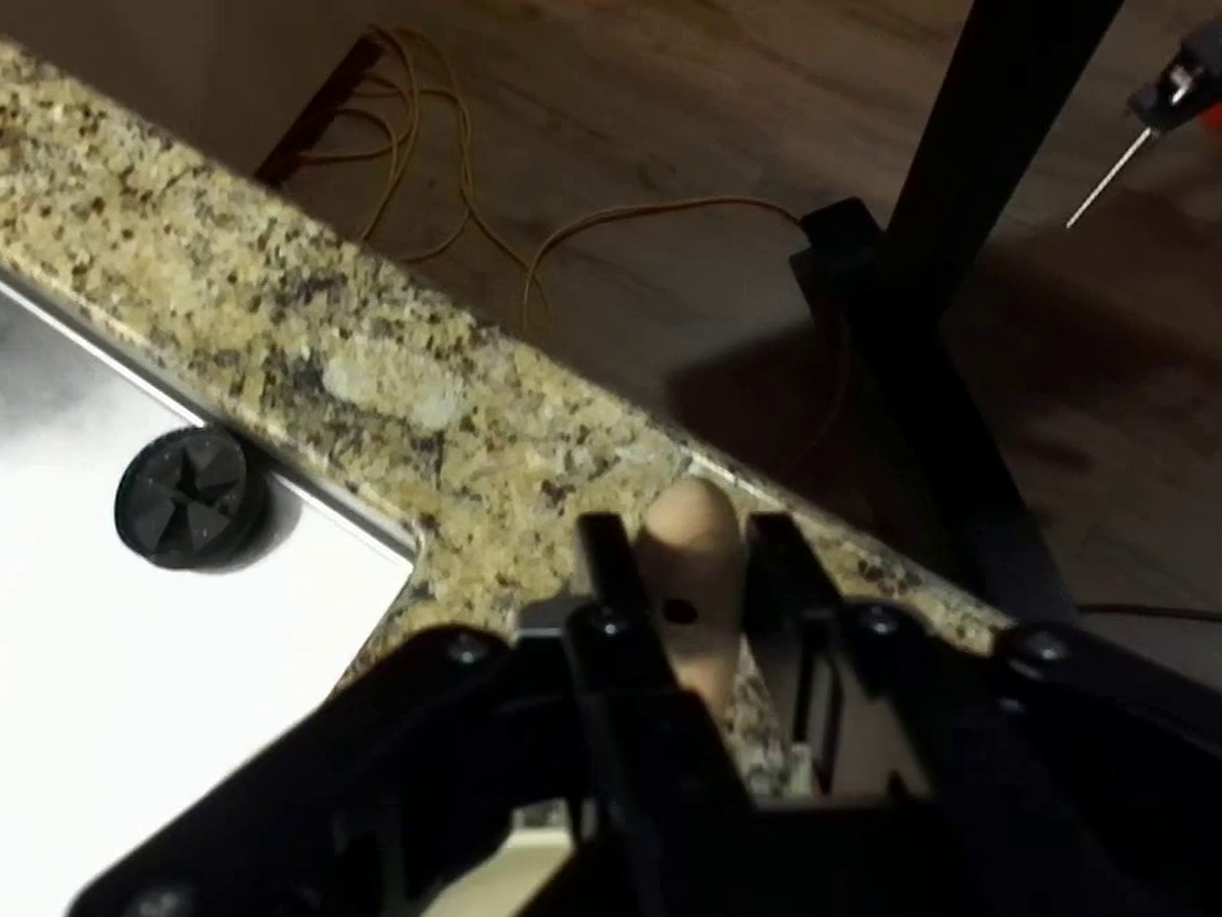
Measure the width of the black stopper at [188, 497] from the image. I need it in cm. Best guess: 8.8 cm.
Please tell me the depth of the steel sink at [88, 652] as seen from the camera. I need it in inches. Maybe 22.8 in.
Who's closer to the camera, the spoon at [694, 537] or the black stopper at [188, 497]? That would be the spoon.
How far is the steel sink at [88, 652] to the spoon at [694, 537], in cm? Roughly 50.9 cm in a straight line.
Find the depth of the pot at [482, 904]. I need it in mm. 325 mm, roughly.
